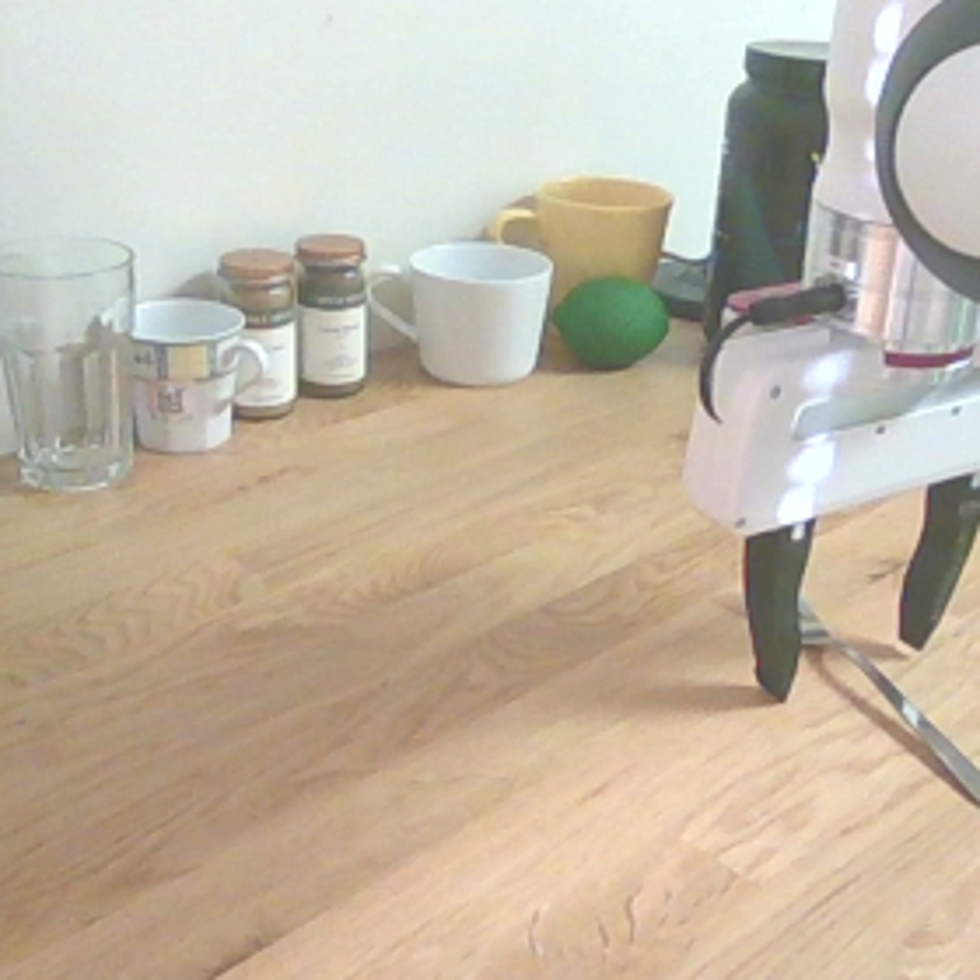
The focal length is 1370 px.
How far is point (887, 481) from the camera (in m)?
0.59
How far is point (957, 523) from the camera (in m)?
0.64
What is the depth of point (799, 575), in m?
0.60
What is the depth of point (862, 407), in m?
0.57
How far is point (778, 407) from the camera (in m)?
0.54
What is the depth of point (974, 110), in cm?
39.7
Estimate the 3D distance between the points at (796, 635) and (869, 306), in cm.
15.5
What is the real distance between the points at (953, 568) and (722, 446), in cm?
17.4
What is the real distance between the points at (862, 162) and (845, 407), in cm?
9.9
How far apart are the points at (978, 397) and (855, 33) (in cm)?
17.3
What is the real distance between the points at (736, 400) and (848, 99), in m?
0.12
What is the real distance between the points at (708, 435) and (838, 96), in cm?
14.1
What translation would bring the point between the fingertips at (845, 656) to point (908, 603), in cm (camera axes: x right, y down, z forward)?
3.4, -2.4, 1.4
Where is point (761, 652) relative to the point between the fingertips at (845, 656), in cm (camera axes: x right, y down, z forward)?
-4.5, -0.5, -2.3
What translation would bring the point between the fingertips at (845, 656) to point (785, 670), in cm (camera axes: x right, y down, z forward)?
-3.6, 0.2, -3.6
